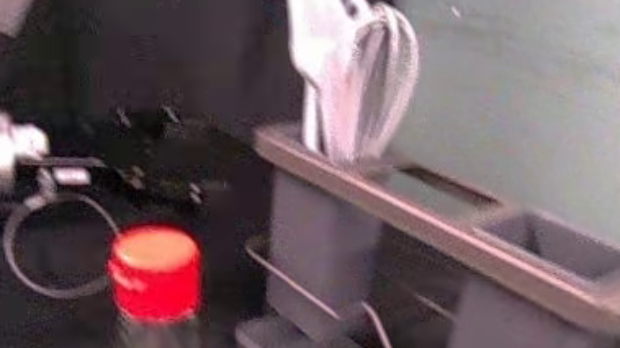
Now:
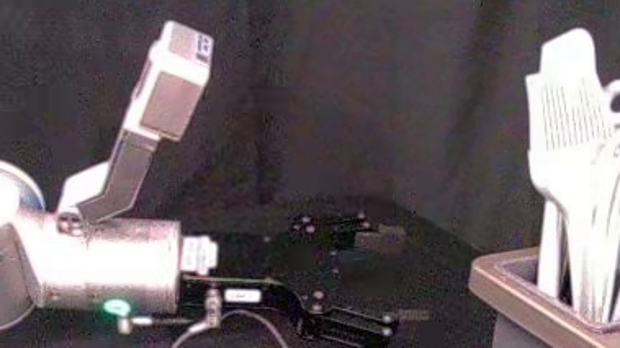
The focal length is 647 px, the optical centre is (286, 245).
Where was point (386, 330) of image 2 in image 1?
[196, 198]
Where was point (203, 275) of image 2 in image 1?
[35, 157]
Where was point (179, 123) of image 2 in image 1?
[11, 19]
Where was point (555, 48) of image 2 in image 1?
out of view
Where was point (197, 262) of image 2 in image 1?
[28, 145]
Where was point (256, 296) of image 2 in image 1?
[83, 176]
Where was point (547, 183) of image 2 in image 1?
[305, 69]
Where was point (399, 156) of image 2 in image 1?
[199, 72]
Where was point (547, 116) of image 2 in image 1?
[305, 19]
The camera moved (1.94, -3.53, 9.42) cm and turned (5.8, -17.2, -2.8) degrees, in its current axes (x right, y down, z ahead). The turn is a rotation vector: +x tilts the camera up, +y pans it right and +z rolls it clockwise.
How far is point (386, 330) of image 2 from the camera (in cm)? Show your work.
In image 1: (196, 198)
Lens distortion: small
With the camera's turn undone = (196, 198) rotated by (-5.8, 17.2, 2.8) degrees = (393, 264)
Parallax in y = 264 − 330 = -66 px
Pixels from centre = 264 − 245 = 19 px
Depth = (focal length × move down − pixels from centre × move ahead) / parallax = (647 × (-3.53) − 19 × 9.42) / (-66) = (-2283.91 − 178.98) / (-66) = -2462.89 / (-66) = 37.3 cm
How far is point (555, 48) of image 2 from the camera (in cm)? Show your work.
In image 1: out of view, so can't triangulate
Estimated depth ≈ 29.5 cm
